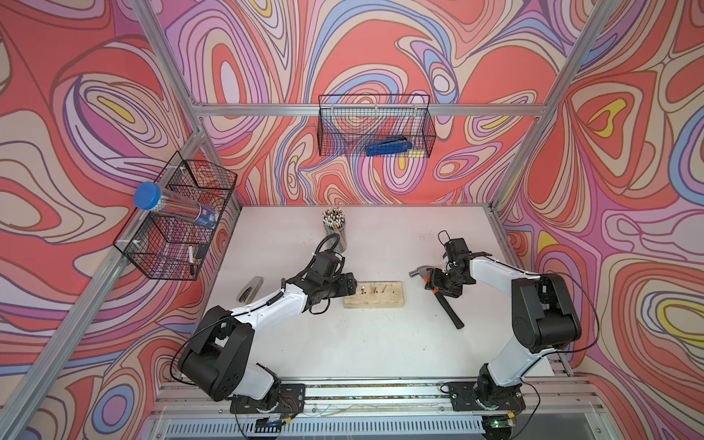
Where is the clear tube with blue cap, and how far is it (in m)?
(150, 195), 0.626 m
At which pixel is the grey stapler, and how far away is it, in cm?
(248, 292), 93.4 cm
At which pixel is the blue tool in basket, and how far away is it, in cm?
(381, 146), 83.4 cm
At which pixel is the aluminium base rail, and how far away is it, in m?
(331, 411), 0.735 m
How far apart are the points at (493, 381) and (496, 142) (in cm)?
82.9
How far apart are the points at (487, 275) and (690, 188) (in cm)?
41.4
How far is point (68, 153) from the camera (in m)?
0.525
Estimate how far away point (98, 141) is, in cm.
58.7
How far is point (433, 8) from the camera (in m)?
0.738
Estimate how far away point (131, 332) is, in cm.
67.4
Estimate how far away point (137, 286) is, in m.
0.693
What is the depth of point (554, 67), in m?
0.834
